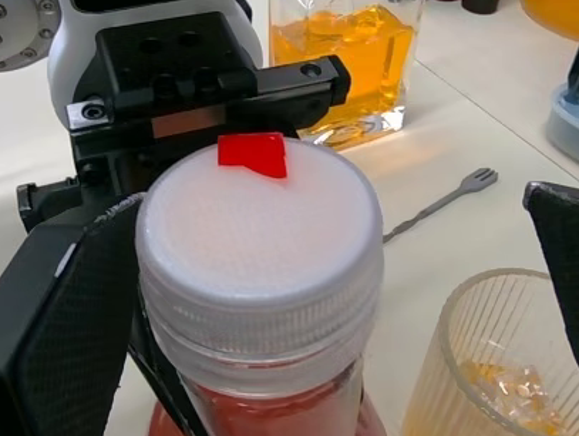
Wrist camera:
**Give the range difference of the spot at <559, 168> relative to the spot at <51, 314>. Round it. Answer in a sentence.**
The depth gap between the spot at <51, 314> and the farther spot at <559, 168> is 34 cm.

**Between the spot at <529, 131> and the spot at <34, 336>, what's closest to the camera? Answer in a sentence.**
Between the spot at <529, 131> and the spot at <34, 336>, the one closer to the camera is the spot at <34, 336>.

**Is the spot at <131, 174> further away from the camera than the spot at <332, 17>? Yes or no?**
No.

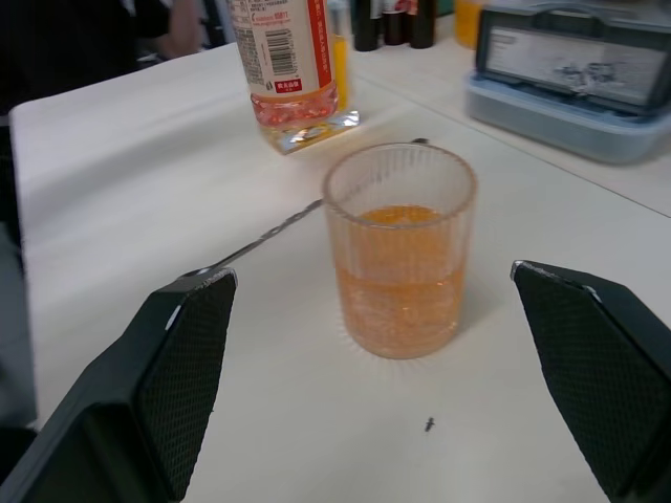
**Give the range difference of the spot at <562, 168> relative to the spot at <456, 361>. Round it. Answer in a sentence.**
The depth gap between the spot at <456, 361> and the farther spot at <562, 168> is 11 cm.

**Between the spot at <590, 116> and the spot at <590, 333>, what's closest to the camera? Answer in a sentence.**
Between the spot at <590, 116> and the spot at <590, 333>, the one closer to the camera is the spot at <590, 333>.

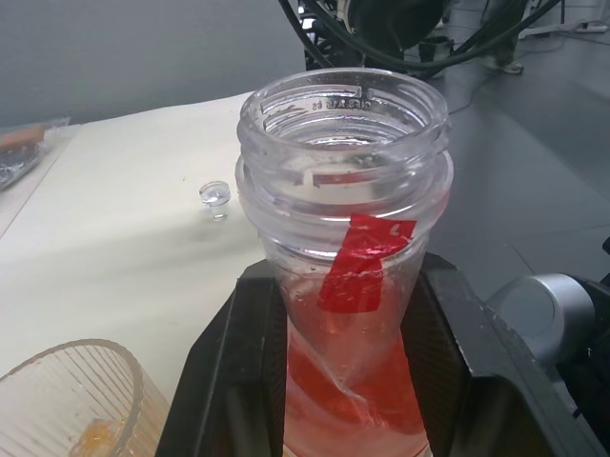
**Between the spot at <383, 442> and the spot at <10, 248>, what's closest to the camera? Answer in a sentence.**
Between the spot at <383, 442> and the spot at <10, 248>, the one closer to the camera is the spot at <383, 442>.

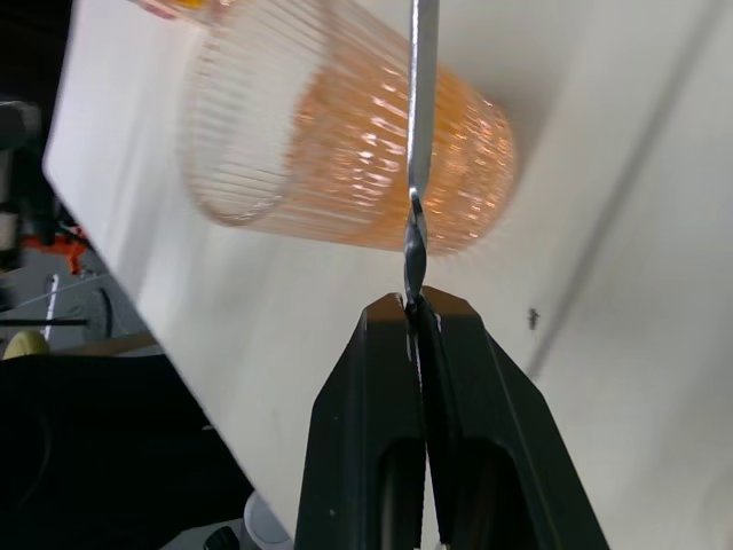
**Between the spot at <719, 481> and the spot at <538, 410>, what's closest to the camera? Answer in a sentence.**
Between the spot at <719, 481> and the spot at <538, 410>, the one closer to the camera is the spot at <538, 410>.

